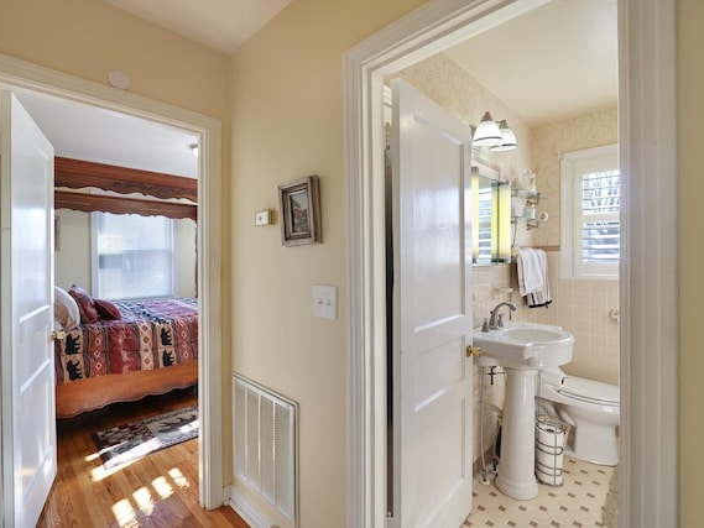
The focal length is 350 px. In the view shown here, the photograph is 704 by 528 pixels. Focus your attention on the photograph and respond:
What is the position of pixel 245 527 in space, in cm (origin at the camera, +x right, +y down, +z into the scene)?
(-54, 133, 175)

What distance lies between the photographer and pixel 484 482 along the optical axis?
7.02ft

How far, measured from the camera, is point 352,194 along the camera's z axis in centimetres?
125

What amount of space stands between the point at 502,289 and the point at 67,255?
524 centimetres

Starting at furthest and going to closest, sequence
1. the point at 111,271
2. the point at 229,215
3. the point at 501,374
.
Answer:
the point at 111,271
the point at 501,374
the point at 229,215

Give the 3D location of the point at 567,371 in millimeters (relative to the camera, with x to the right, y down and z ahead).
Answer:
(1798, 901, 2992)

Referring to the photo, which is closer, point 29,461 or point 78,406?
point 29,461

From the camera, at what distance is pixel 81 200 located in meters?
4.23

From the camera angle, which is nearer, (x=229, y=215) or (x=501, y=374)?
(x=229, y=215)

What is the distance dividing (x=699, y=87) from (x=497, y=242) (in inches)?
65.1

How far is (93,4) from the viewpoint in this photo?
1.45m

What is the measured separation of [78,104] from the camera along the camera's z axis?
4.75 feet

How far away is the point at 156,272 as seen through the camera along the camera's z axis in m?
5.38

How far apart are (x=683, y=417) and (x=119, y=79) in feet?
7.18

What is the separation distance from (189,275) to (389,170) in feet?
16.7

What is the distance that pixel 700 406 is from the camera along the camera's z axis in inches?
27.6

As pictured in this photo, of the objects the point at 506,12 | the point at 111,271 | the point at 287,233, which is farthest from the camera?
the point at 111,271

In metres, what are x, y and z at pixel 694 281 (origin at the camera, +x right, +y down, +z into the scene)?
(0.67, 0.03, 0.71)

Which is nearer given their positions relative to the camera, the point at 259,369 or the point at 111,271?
the point at 259,369

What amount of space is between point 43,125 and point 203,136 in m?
2.18

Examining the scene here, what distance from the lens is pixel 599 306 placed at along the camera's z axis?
9.30ft

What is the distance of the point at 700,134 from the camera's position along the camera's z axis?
0.69 metres

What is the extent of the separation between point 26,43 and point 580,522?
10.8 ft
